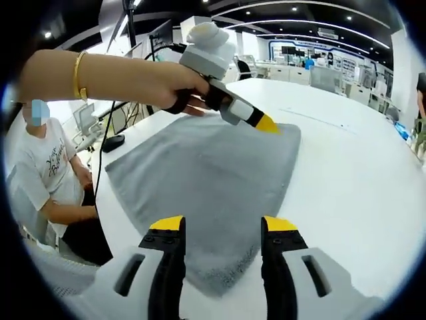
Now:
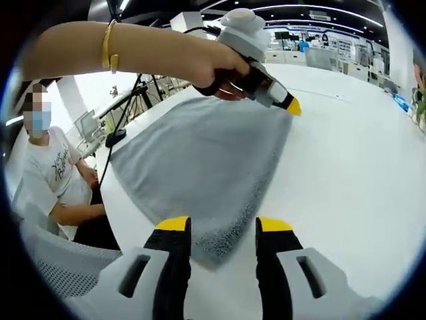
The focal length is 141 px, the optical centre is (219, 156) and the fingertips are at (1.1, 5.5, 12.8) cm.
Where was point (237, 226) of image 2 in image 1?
[242, 264]
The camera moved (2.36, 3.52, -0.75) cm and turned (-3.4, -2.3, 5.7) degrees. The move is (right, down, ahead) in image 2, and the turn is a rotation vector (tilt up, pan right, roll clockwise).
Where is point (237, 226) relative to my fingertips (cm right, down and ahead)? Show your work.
In image 1: (242, 264)
Lens distortion: too large to triangulate
Depth by eye ≈ 13.7 cm
Right of the camera ≈ 1.9 cm
Down from the camera ≈ 7.5 cm
From the fingertips = (right, down, depth) − fingertips = (1.9, 7.5, 13.7) − (1.1, 5.5, 12.8) = (0.8, 2.0, 0.9) cm
Is that point where the fingertips would close? no
